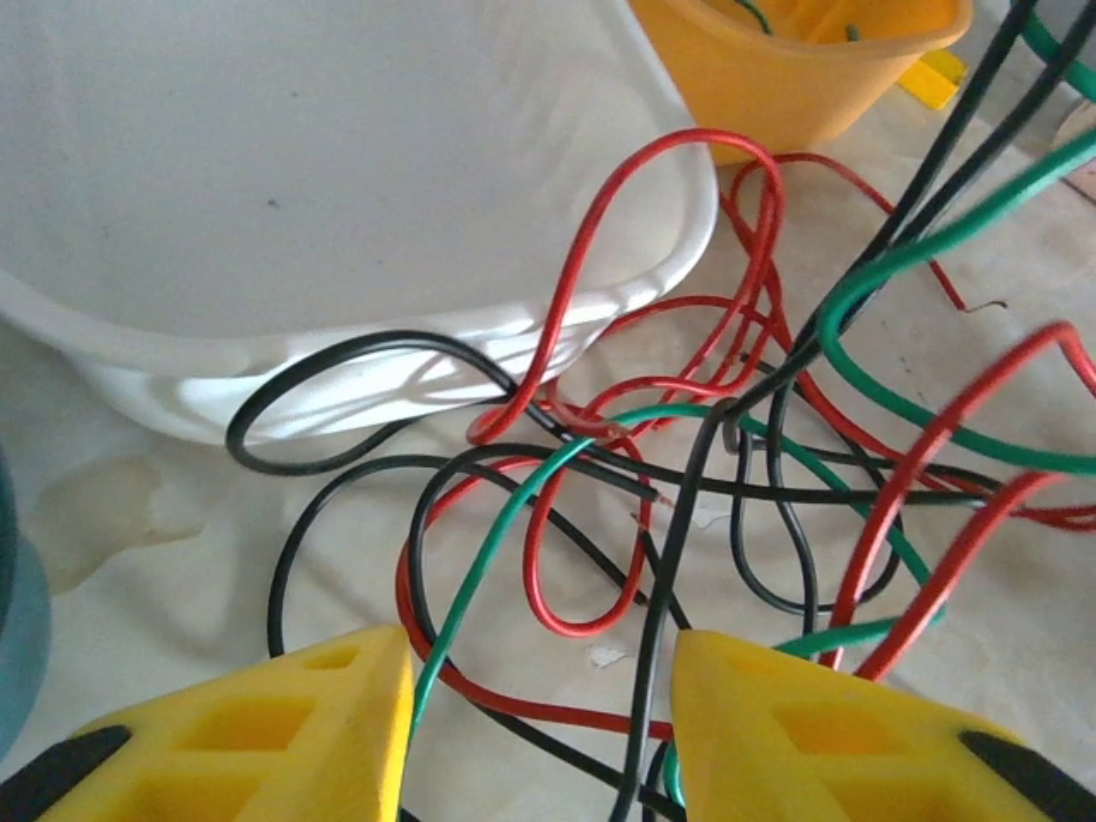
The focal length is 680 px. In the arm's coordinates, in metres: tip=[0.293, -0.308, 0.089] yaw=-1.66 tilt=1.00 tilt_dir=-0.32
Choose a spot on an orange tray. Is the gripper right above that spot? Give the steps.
Orange tray: at (788, 88)
Going straight down, the gripper lands at: (435, 711)
Offset right in the image ≈ 0.092 m
Offset up in the image ≈ 0.189 m
Image right, in the arm's axes = (cos(yaw), sin(yaw)) = (cos(-1.66), sin(-1.66)) = (-0.089, -0.996)
Image up, in the arm's axes = (-sin(yaw), cos(yaw)) = (0.996, -0.089)
Move = offset right · image right + offset up · image up = 0.092 · (-0.089, -0.996) + 0.189 · (0.996, -0.089) = (0.180, -0.108) m
Target = tip + move = (0.293, -0.308) + (0.180, -0.108) = (0.473, -0.416) m
Length of the move = √(0.180² + (-0.108)²) = 0.210 m
Lined up (within 0.02 m)? 0.210 ≥ 0.02, so no
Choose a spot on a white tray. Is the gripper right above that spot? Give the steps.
White tray: at (345, 172)
Going straight down, the gripper lands at: (435, 711)
Offset right in the image ≈ -0.043 m
Offset up in the image ≈ 0.155 m
Image right, in the arm's axes = (cos(yaw), sin(yaw)) = (cos(-1.66), sin(-1.66)) = (-0.089, -0.996)
Image up, in the arm's axes = (-sin(yaw), cos(yaw)) = (0.996, -0.089)
Move = offset right · image right + offset up · image up = -0.043 · (-0.089, -0.996) + 0.155 · (0.996, -0.089) = (0.158, 0.029) m
Target = tip + move = (0.293, -0.308) + (0.158, 0.029) = (0.451, -0.279) m
Length of the move = √(0.158² + 0.029²) = 0.161 m
Lined up (within 0.02 m)? 0.161 ≥ 0.02, so no
